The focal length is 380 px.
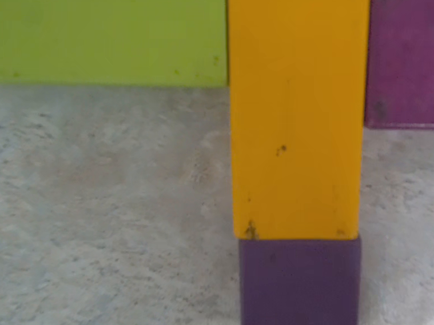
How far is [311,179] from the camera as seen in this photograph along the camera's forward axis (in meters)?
0.082

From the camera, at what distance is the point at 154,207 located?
4.17 inches

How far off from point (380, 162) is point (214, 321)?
6.1cm

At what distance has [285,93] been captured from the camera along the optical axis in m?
0.080

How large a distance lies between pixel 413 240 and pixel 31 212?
10.1 cm

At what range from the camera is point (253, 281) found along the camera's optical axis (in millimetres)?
90

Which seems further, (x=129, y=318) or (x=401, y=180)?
(x=129, y=318)

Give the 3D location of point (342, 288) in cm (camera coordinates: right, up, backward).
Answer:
(2.9, -2.8, -8.4)

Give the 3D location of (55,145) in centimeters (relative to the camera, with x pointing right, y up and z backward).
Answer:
(-3.9, 0.4, -10.8)

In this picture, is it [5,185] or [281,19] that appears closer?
[281,19]

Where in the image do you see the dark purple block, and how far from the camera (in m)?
(300, 324), 0.089 m

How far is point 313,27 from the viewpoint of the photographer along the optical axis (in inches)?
3.03

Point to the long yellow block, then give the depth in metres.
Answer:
(296, 27), 0.078 metres

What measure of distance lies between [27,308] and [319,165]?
0.090 meters

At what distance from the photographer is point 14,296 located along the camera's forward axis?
4.67 inches

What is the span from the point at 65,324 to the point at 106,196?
38 mm

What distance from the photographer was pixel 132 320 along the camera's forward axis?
113 mm

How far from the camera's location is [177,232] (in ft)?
0.347

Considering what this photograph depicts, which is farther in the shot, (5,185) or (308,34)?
(5,185)

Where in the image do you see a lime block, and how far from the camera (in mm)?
(79, 3), 87 mm
